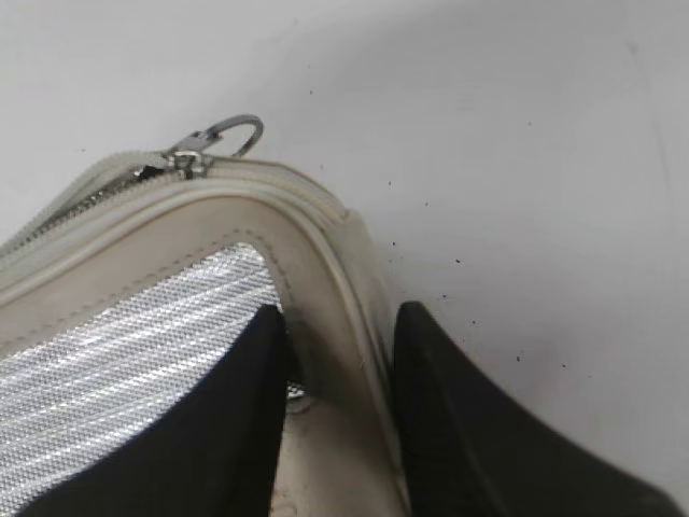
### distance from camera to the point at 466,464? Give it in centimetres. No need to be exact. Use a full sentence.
The camera is separated from the point at 466,464 by 6 centimetres.

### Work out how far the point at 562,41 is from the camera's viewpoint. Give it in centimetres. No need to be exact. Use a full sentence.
The point at 562,41 appears at a camera distance of 28 centimetres.

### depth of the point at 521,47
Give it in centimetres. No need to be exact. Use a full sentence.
In camera coordinates, the point at 521,47 has a depth of 28 centimetres.

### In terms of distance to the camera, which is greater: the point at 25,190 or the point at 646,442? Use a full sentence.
Of the point at 25,190 and the point at 646,442, the more distant from the viewpoint is the point at 25,190.

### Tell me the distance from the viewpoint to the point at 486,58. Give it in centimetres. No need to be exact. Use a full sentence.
From the viewpoint of this photo, the point at 486,58 is 28 centimetres away.

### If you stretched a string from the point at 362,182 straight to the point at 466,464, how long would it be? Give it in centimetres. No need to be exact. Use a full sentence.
The distance separating the point at 362,182 and the point at 466,464 is roughly 22 centimetres.

